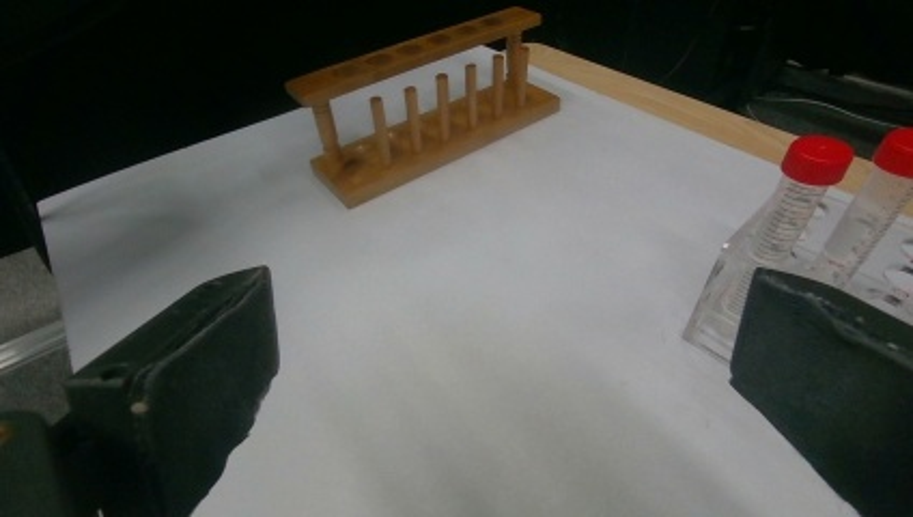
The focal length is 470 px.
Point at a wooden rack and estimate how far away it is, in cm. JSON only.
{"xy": [362, 166], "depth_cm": 39.0}
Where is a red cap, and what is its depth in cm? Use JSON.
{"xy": [819, 156], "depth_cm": 17.6}
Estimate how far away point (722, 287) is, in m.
0.233
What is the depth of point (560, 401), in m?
0.246
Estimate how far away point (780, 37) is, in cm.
144.1
